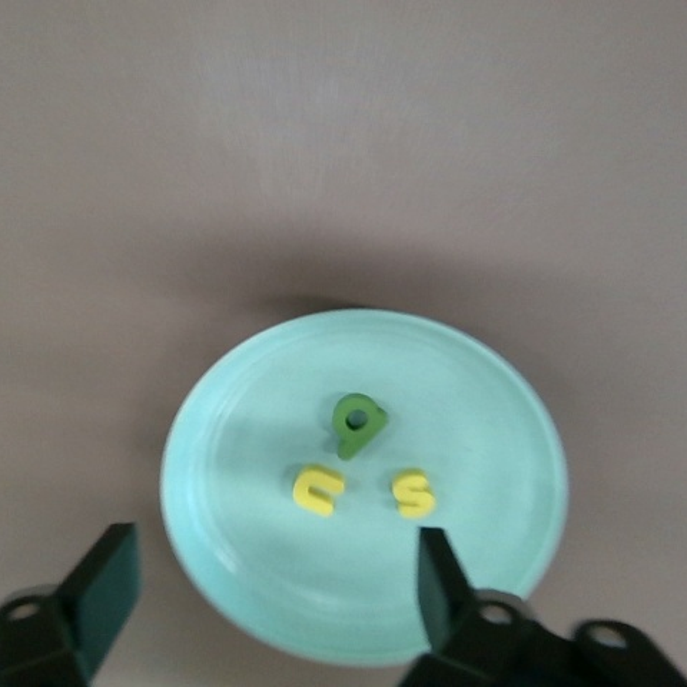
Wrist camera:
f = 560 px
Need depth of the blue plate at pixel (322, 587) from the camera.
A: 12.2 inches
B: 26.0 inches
A
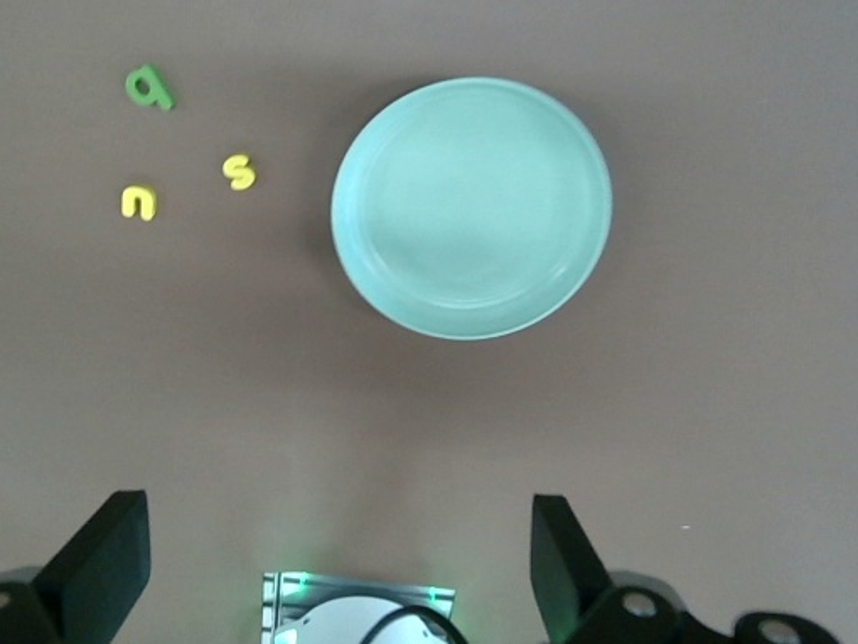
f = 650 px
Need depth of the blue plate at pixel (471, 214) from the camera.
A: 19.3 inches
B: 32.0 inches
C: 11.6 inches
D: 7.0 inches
A
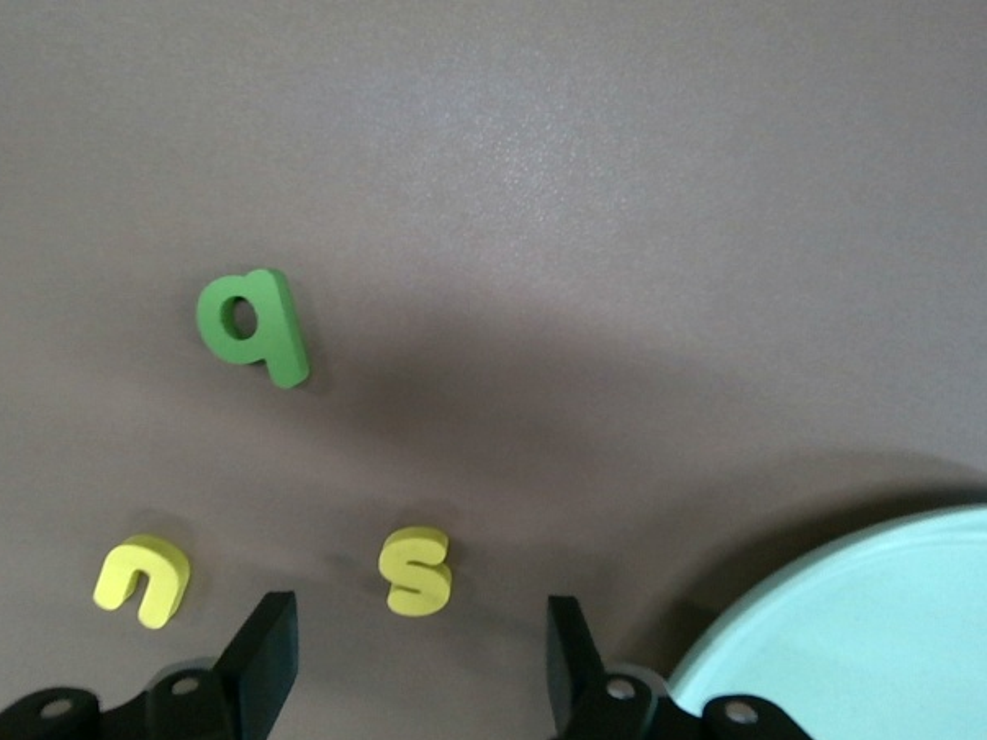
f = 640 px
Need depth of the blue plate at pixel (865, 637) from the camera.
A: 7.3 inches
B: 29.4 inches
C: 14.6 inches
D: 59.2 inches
A
